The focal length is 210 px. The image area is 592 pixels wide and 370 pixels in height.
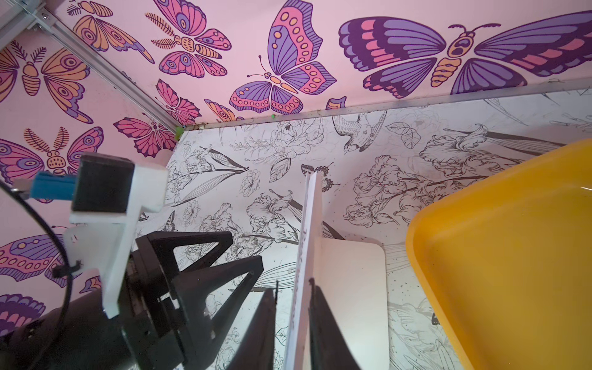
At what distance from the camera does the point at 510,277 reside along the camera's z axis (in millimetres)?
241

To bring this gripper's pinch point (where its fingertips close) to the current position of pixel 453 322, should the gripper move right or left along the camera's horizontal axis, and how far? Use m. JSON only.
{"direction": "right", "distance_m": 0.163}

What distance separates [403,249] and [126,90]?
0.811 meters

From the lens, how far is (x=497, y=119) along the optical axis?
0.324m

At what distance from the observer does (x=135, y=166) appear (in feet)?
0.420

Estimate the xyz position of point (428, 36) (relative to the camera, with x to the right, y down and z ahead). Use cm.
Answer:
(21.6, -21.2, 32.7)

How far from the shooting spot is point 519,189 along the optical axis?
24.9cm

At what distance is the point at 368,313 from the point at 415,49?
0.392 metres

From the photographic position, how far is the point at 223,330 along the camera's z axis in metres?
0.161

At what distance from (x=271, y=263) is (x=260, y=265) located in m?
0.198

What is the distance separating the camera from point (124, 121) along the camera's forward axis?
2.106 feet

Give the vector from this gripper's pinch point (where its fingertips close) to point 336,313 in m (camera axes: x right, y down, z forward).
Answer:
(0.066, 0.127, 0.206)

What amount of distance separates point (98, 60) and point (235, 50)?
1.388 feet

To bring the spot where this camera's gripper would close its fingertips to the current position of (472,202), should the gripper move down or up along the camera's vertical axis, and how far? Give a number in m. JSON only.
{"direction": "up", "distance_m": 0.027}

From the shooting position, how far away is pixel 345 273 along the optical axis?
0.306m

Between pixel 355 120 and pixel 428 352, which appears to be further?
pixel 355 120

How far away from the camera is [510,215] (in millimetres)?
263

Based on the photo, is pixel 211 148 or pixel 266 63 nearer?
pixel 266 63

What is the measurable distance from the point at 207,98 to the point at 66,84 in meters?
0.340

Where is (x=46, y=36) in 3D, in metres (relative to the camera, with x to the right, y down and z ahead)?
(-0.582, -0.322, 0.496)

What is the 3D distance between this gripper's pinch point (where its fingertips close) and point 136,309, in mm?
102

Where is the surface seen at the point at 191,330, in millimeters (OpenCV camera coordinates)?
(-65, 91, 137)

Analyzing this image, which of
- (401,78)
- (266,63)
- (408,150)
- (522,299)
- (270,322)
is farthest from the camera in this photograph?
(266,63)

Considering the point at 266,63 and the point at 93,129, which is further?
the point at 93,129

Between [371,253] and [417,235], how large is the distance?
0.253 ft

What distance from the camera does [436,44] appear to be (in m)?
0.333

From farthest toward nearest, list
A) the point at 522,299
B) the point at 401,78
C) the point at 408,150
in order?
the point at 401,78 → the point at 408,150 → the point at 522,299
